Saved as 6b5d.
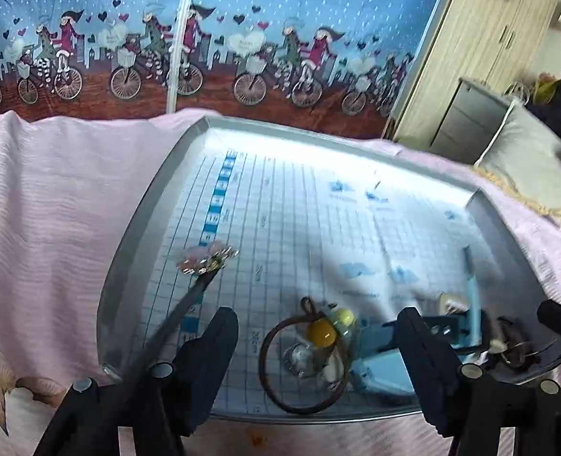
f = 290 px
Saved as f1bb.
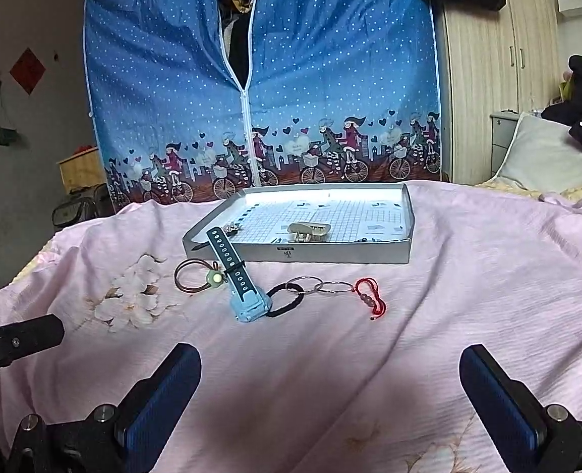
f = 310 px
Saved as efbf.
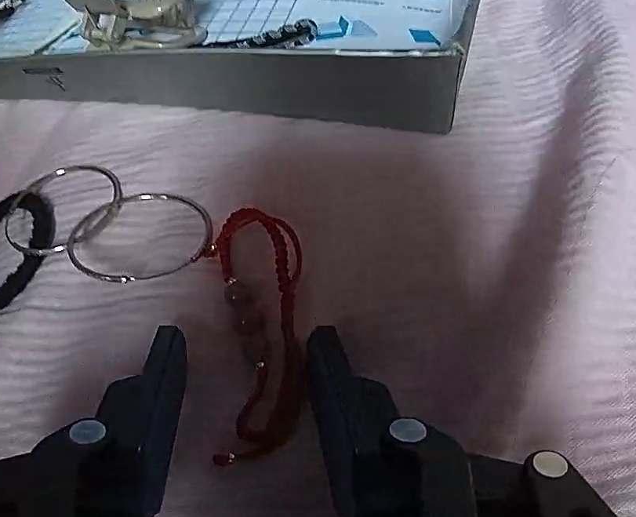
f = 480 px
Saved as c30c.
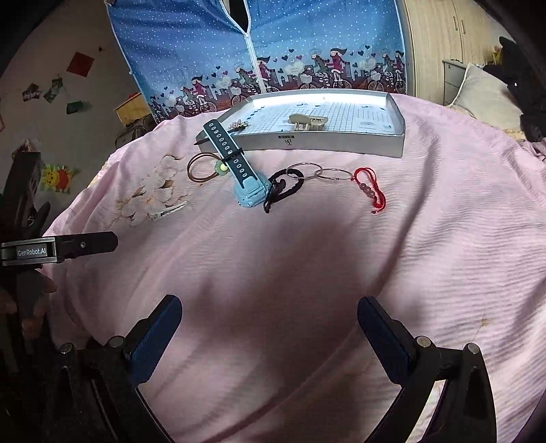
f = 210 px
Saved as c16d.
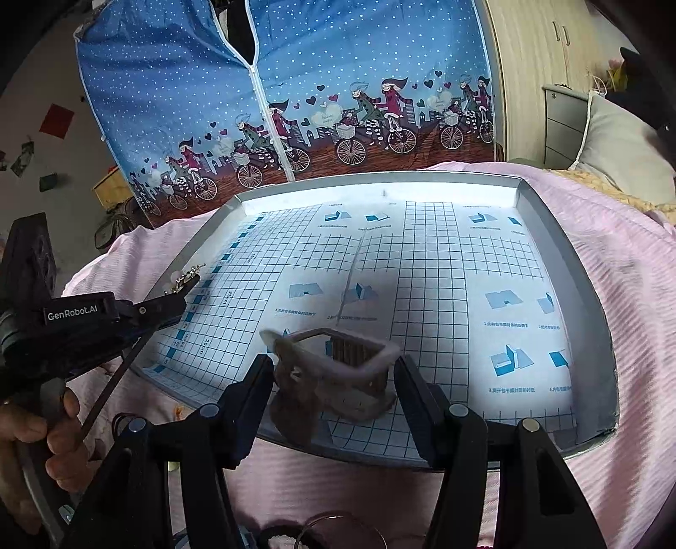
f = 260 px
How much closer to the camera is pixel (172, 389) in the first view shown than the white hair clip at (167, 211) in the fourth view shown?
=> 0.19 m
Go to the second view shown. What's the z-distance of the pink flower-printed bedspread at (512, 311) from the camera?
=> roughly 0.24 m
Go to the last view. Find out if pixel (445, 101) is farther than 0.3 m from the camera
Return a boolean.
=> true
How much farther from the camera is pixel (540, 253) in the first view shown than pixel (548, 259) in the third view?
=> 0.17 m
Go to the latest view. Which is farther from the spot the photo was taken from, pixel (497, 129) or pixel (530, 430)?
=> pixel (497, 129)
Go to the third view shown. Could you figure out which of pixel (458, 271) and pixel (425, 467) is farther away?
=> pixel (458, 271)
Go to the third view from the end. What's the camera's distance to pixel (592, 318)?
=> roughly 0.11 m
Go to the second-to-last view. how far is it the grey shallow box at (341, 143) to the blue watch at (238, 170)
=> roughly 0.14 m
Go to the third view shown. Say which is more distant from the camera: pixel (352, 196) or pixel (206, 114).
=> pixel (206, 114)
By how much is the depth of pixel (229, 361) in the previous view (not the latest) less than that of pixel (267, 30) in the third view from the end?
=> 0.08 m
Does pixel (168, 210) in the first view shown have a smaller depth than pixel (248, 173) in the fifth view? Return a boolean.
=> true
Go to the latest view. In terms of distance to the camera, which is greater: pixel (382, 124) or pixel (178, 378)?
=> pixel (382, 124)
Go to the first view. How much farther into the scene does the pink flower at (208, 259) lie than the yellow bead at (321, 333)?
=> roughly 0.04 m
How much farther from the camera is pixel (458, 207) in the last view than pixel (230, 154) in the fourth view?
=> 0.03 m
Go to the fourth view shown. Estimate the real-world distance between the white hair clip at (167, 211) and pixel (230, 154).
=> roughly 0.13 m
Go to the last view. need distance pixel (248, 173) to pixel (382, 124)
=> roughly 0.49 m
